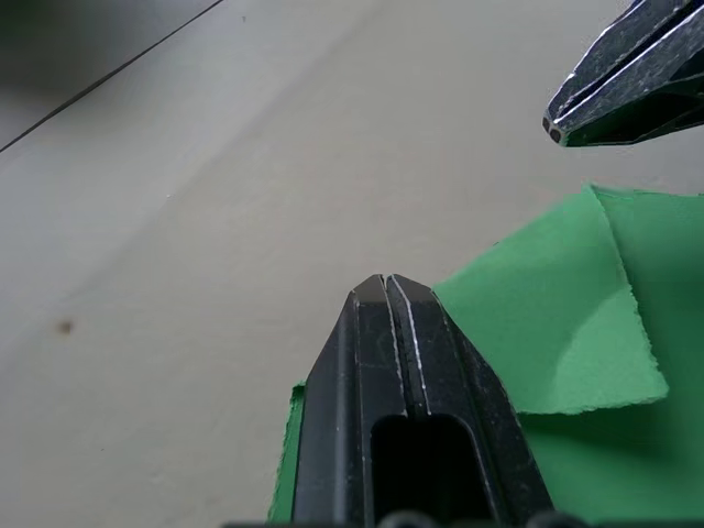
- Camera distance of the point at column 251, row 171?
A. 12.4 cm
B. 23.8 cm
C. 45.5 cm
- A.
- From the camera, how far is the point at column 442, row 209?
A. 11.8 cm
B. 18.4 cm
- A.
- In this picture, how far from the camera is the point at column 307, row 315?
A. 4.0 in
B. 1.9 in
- A.
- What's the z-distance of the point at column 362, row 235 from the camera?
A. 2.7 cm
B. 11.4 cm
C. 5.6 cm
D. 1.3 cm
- B.
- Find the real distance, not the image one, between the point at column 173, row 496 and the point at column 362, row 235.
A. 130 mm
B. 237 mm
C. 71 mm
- C.
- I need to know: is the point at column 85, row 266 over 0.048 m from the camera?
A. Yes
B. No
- A.
